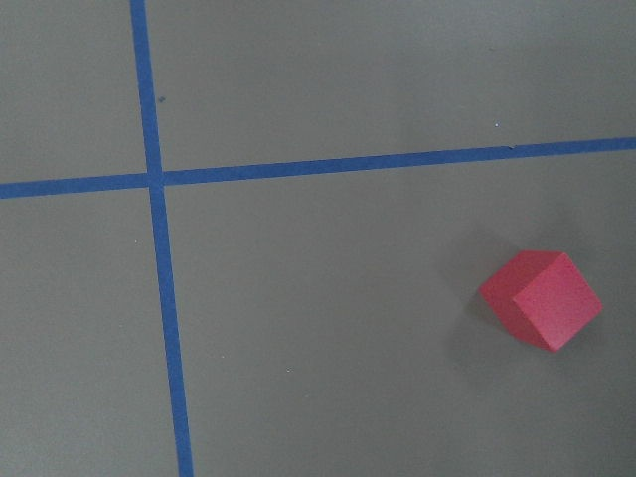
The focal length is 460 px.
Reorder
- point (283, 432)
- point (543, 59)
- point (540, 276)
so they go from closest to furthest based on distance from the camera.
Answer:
point (540, 276) → point (283, 432) → point (543, 59)

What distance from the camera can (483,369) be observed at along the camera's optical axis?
0.36 m

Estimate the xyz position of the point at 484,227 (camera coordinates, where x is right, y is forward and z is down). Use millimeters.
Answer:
(129, 358, -10)

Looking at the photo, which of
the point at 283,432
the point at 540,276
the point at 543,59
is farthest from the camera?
the point at 543,59

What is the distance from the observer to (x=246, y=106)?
13.02 inches

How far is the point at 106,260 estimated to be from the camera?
319mm

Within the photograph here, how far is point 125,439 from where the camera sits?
0.32 metres

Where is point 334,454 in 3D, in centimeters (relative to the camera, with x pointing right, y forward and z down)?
(1.2, 34.4, 16.0)

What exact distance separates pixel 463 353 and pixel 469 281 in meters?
0.06

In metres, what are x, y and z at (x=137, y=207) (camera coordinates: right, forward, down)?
(-0.126, 0.321, -0.023)

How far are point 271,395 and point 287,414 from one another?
1.9 centimetres

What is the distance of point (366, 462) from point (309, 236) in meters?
0.18

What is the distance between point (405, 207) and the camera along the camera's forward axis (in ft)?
1.15

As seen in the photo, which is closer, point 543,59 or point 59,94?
point 59,94

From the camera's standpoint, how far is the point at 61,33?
1.024ft

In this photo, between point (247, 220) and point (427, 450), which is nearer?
point (247, 220)

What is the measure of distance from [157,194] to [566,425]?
366mm

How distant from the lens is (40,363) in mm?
314

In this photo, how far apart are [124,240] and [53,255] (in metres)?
0.05

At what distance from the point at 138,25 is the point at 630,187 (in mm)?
399

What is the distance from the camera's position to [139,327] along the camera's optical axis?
323 millimetres

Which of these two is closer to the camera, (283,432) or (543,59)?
(283,432)

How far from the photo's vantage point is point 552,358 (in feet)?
1.21
